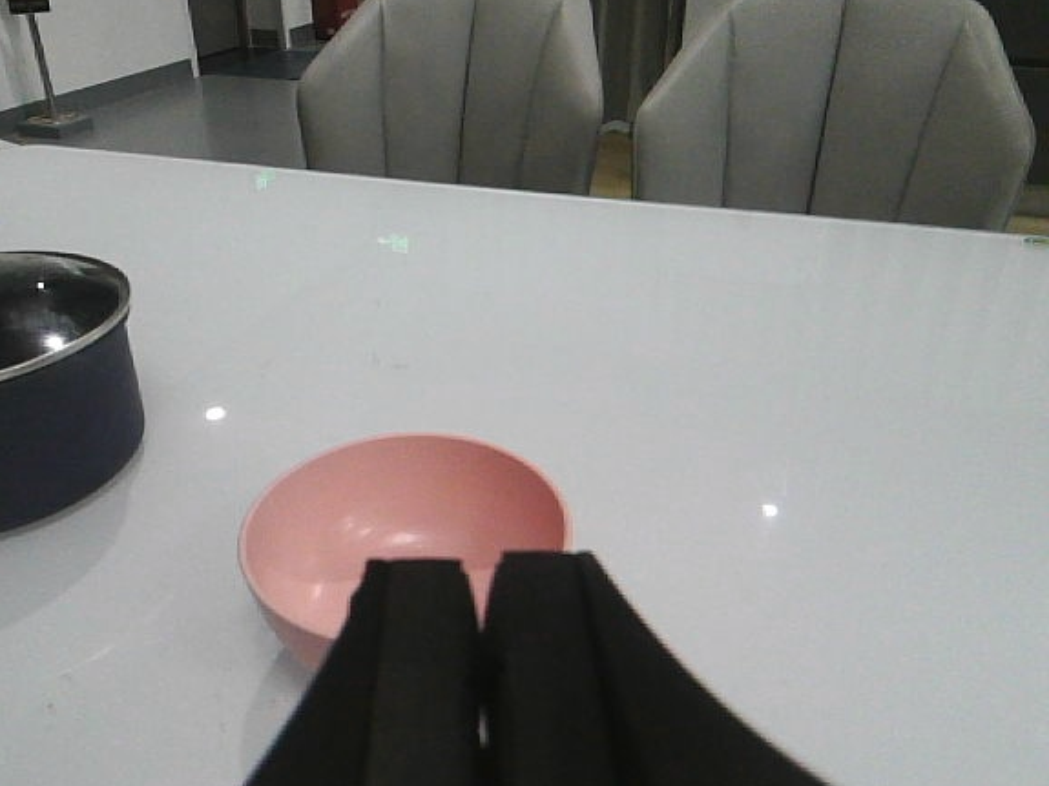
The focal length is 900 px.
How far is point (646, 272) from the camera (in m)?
0.743
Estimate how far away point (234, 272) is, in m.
0.754
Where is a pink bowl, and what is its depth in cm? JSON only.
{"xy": [458, 498], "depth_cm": 42.8}
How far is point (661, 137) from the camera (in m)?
1.210
